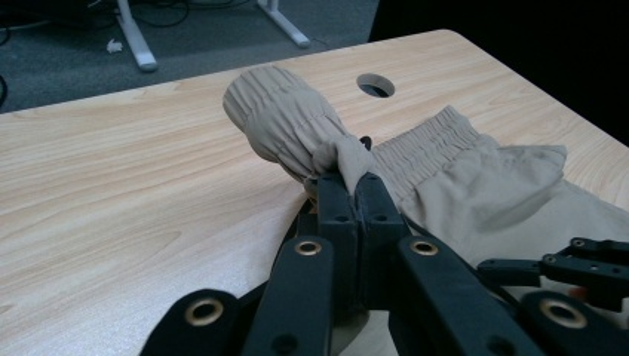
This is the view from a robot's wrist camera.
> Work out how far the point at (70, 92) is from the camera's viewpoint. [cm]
around 117.6 centimetres
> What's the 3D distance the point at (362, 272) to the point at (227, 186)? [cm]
around 20.3 centimetres
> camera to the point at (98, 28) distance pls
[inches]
around 56.9 inches
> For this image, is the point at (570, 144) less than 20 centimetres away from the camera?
no
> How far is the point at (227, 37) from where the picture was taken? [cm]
around 160.0 centimetres
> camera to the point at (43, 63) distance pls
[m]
around 1.248 metres
